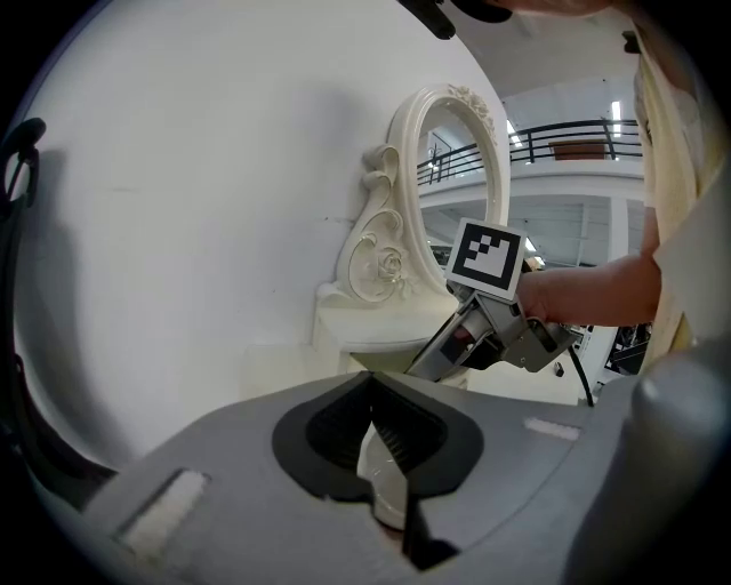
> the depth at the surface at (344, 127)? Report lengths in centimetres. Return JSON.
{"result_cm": 27.1}
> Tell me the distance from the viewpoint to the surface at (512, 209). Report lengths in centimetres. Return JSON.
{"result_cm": 250.8}
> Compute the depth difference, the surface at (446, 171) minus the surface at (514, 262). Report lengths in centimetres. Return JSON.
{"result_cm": 325.2}
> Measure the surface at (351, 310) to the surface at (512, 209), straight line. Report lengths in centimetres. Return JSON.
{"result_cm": 379.7}
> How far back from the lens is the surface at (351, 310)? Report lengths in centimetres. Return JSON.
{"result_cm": 32.0}
